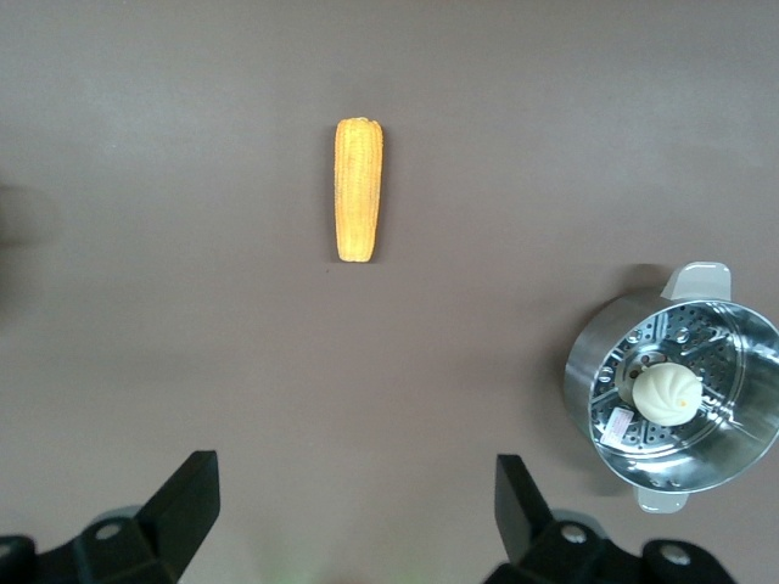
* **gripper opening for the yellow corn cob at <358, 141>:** 5 centimeters
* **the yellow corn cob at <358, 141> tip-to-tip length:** 15 centimeters
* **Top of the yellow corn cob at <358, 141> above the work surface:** 5 centimeters
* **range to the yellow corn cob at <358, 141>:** 49 centimeters
